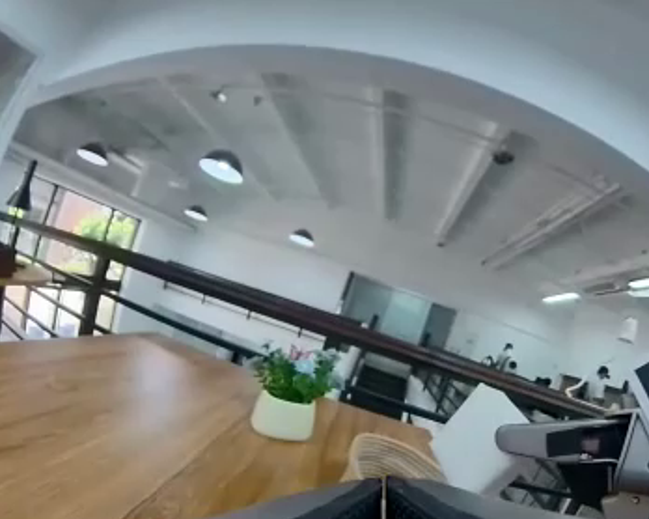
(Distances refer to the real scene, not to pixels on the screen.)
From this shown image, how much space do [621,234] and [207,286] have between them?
5.044 metres

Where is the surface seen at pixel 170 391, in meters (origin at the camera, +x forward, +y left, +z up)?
(0.547, 0.344, -0.263)

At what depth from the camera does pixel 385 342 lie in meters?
0.960

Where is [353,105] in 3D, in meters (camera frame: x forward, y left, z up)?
(4.007, -0.347, 2.203)

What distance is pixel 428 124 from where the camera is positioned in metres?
3.748

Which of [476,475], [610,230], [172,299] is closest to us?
[476,475]

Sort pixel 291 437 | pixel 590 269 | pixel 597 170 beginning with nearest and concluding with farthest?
pixel 291 437 → pixel 597 170 → pixel 590 269

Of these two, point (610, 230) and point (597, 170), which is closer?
point (597, 170)

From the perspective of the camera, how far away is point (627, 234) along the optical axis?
2792 millimetres

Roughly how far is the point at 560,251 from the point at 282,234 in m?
5.929

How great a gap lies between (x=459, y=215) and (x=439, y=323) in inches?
94.60

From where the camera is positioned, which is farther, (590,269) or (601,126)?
(590,269)

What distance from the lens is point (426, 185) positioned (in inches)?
205.30

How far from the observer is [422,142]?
4.185 m

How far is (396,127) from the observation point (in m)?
4.150

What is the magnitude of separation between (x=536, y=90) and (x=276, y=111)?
12.801 ft

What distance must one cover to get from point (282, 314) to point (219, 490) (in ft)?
2.577

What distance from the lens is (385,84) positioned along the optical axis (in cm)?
140.3

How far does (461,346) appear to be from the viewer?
531.5 centimetres

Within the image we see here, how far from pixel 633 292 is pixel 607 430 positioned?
5218mm

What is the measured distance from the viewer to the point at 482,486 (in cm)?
17.3

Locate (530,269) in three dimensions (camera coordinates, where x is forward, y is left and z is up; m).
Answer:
(5.403, -4.542, -0.011)
